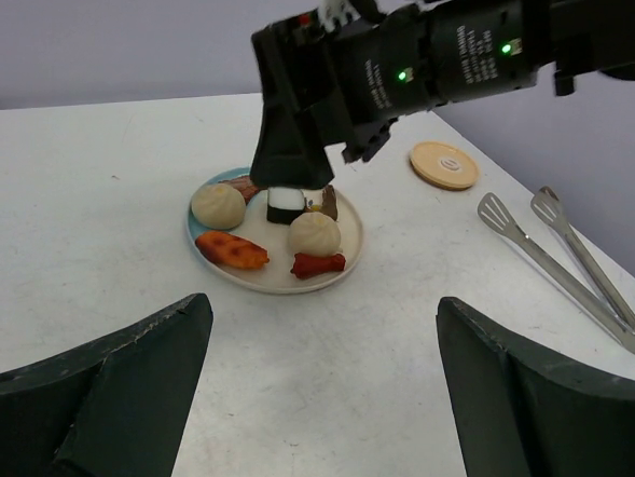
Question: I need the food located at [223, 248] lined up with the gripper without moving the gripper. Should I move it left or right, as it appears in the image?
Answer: Right.

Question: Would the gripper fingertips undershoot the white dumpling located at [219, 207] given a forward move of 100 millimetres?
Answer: Yes.

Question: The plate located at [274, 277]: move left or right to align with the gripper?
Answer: Right.

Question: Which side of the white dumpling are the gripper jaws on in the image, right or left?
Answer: Right.

